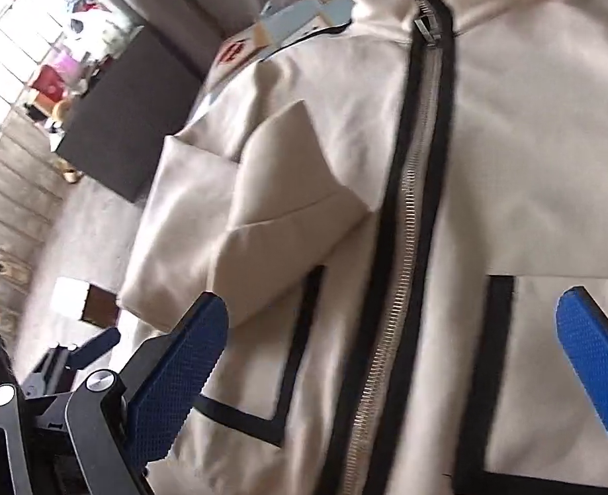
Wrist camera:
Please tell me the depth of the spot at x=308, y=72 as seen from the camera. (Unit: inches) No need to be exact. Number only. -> 15
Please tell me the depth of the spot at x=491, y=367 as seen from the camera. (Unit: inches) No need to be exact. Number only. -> 7
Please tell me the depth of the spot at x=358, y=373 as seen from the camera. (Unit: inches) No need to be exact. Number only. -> 9
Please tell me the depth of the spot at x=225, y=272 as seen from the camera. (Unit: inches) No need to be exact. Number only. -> 10
